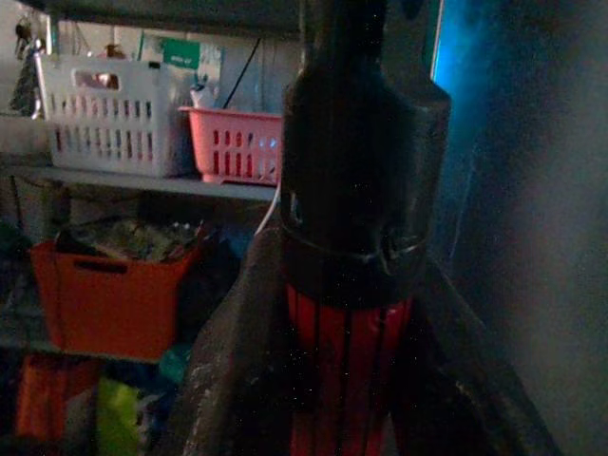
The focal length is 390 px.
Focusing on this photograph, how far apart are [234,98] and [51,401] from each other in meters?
0.749

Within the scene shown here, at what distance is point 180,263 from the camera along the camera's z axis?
28.18 inches

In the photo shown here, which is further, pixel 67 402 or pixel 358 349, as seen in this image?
pixel 67 402

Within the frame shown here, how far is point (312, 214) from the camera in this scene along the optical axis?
55 mm

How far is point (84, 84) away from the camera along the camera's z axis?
0.659m

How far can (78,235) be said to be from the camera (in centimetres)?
78.9

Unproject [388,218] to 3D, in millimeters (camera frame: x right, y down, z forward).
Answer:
(11, -1, 54)

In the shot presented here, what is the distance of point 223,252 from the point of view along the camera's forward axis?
83.7 cm

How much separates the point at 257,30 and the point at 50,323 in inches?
29.39

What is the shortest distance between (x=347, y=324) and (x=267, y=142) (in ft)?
2.068

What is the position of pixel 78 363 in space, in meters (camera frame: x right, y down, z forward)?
(-0.461, 0.273, 0.776)

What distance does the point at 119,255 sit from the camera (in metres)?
0.744

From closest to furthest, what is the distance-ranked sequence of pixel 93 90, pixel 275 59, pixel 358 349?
pixel 358 349 → pixel 93 90 → pixel 275 59

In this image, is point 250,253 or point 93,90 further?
point 93,90

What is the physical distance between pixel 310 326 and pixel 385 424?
0.092ft

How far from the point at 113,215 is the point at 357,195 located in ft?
3.543

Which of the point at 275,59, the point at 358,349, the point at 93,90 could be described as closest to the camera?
the point at 358,349

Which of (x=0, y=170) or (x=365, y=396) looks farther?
(x=0, y=170)

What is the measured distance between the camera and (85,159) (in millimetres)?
704

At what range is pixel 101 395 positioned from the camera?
790 millimetres

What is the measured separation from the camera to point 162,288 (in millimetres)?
695

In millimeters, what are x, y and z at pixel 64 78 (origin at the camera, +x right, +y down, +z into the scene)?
(-413, -256, 653)
